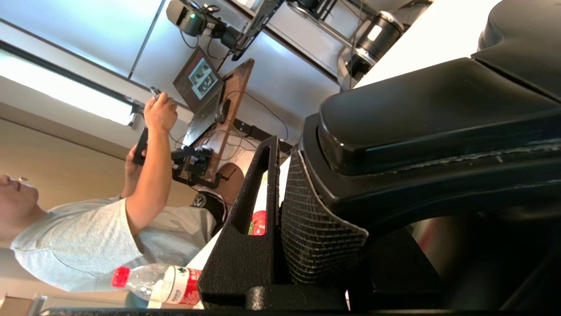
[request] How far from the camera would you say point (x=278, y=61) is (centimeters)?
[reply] 165.3 centimeters
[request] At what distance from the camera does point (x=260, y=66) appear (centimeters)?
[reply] 165.5 centimeters
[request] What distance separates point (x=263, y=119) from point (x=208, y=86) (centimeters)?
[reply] 48.9 centimeters
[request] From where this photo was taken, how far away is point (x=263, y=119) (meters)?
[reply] 1.803 meters
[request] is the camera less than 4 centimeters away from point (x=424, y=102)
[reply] nope
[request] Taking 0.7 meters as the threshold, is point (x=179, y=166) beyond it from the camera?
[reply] yep
